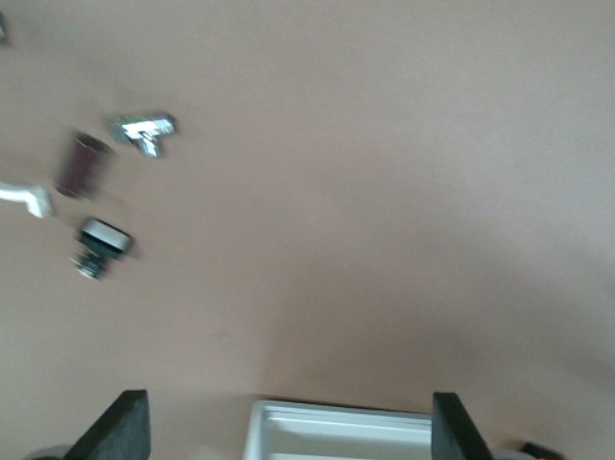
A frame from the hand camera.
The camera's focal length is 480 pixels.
Not the pixel distance, the real one: how far is the spot at pixel (50, 379) from the spot at pixel (548, 98)? (in mm) Format: JSON
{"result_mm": 676}

Is the distance from the camera to the spot at pixel (260, 110) smaller than the distance from the camera to the spot at pixel (210, 339)? Format: JSON
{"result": true}

The spot at pixel (62, 382) — depth? (in mm) Format: JSON
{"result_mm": 609}

How far is the spot at pixel (50, 379) from where the picture was taken? (in mm) Format: JSON
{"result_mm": 606}

Quick check: how far is the spot at pixel (62, 382) from the spot at pixel (279, 71)? (in mm) Format: JSON
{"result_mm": 469}

Is the spot at pixel (436, 301) nearer to the point the photo was taken from than the spot at pixel (279, 71)? Format: JSON
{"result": false}

The spot at pixel (260, 110) from the spot at pixel (436, 301), distance? (in mm) Format: JSON
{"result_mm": 315}

